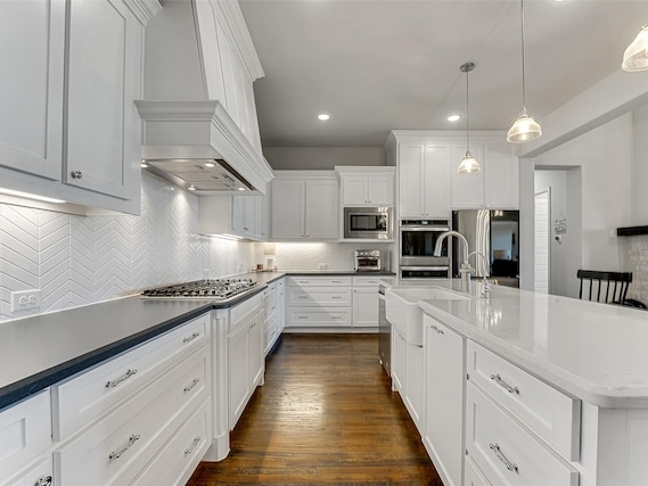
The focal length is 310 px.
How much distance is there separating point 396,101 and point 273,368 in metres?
3.29

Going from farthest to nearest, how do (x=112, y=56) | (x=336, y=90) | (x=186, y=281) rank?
(x=336, y=90), (x=186, y=281), (x=112, y=56)

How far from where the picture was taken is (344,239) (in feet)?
15.7

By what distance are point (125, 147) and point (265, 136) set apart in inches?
136

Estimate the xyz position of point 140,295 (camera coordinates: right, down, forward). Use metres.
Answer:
(-1.19, 0.34, 2.05)

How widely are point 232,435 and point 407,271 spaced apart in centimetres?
315

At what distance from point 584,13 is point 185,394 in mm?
3608

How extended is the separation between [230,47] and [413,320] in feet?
7.77

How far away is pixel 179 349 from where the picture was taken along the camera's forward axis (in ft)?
4.68

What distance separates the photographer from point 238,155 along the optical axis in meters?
2.18

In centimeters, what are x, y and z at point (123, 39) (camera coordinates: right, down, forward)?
(-98, -100, 155)

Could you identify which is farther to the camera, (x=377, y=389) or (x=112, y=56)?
(x=377, y=389)

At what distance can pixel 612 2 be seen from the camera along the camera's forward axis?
2.15 meters

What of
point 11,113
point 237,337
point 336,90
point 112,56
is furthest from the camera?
point 336,90

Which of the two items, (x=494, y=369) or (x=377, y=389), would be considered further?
(x=377, y=389)

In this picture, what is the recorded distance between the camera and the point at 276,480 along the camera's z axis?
1.67 meters

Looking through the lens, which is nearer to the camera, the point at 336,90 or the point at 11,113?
the point at 11,113

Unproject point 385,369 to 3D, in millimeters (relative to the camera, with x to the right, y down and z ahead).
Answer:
(606, 1240, 3044)

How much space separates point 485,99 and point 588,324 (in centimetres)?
332

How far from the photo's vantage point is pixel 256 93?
3.51 metres

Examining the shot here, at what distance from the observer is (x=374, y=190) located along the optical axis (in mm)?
4754

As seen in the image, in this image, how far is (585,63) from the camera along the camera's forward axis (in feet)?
9.37

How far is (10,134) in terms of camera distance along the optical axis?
96cm
